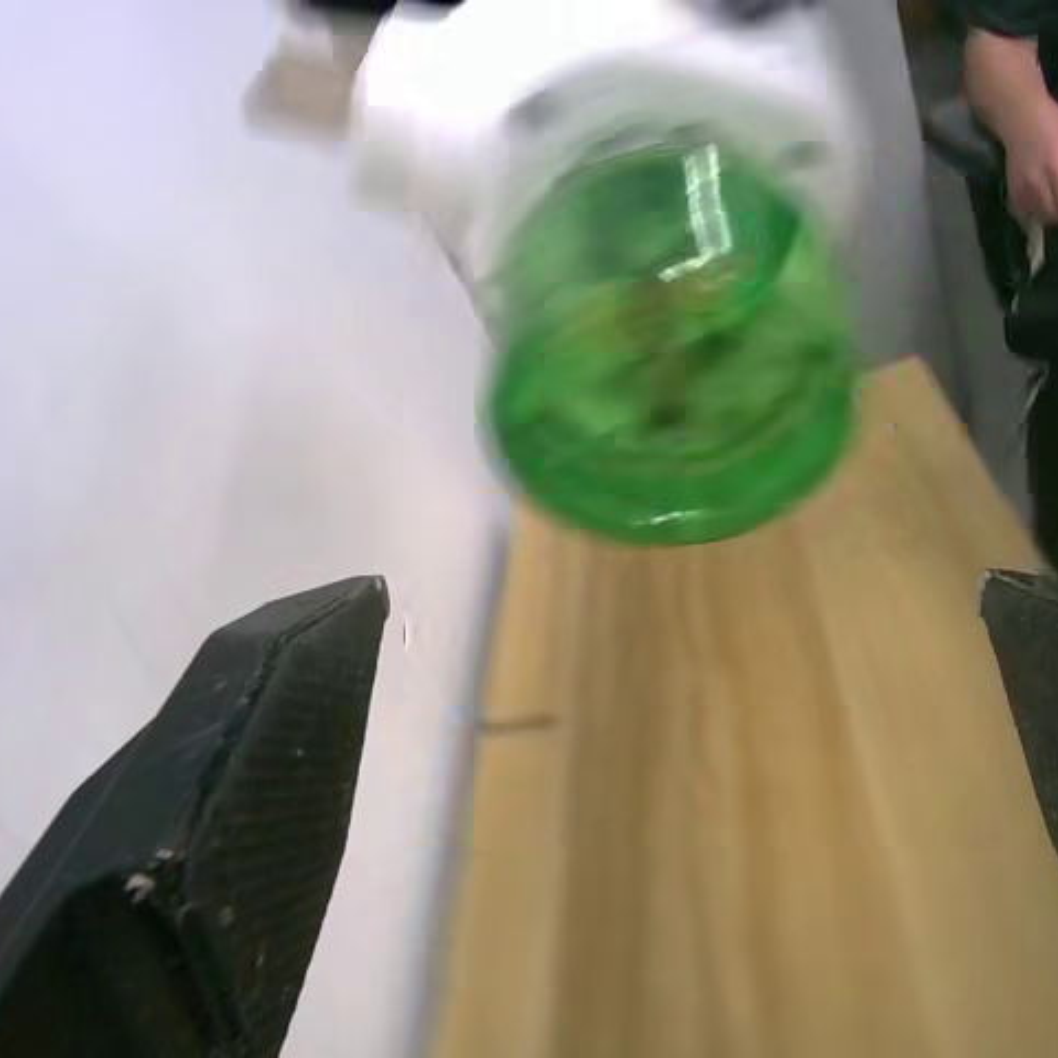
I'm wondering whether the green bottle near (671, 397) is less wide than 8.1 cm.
Yep
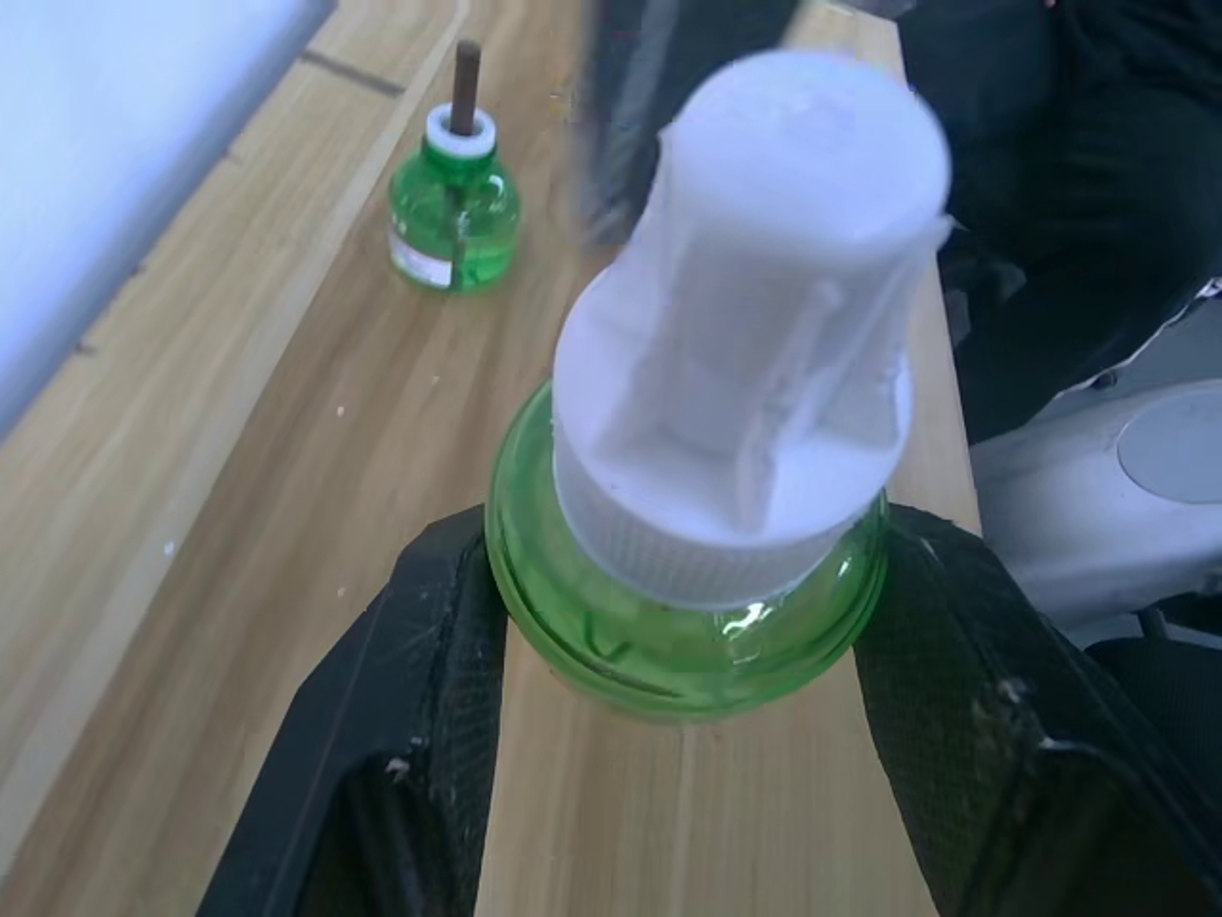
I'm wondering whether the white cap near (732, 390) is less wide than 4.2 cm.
Yep
